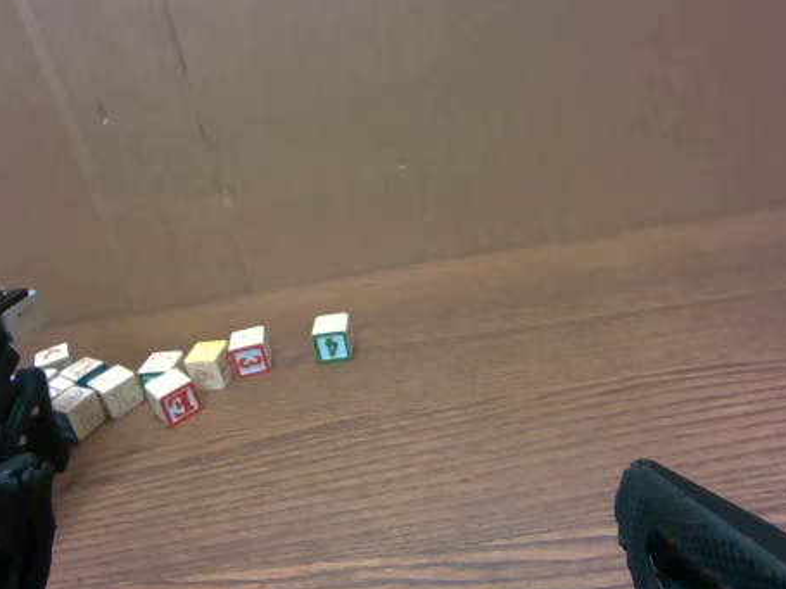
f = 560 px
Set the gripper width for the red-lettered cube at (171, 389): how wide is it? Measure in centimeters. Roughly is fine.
About 3 centimeters across.
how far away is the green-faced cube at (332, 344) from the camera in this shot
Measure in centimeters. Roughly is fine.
48 centimeters or so.
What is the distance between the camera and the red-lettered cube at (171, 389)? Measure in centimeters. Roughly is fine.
About 44 centimeters from the camera.
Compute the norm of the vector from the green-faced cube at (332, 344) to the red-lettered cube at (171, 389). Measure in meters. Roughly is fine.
About 0.13 meters, straight-line.
